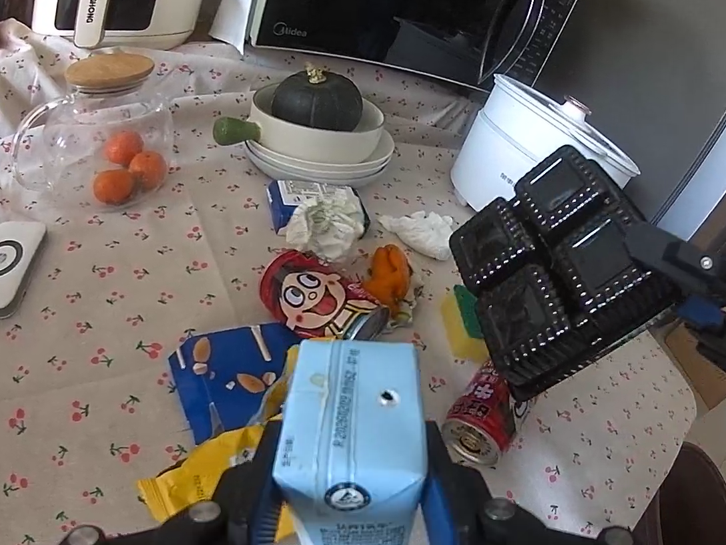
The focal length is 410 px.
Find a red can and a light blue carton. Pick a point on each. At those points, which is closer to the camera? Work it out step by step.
Red can: pixel (302, 292), depth ≈ 27.1 cm
Light blue carton: pixel (351, 457), depth ≈ 9.6 cm
Comparison: 9.6 < 27.1
Closer: light blue carton
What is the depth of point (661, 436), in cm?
35.4
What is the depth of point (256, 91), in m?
0.40
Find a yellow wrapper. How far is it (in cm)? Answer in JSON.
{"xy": [191, 481], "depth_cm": 18.9}
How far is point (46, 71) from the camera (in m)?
0.30
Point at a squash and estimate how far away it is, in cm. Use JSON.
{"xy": [313, 99], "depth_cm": 37.6}
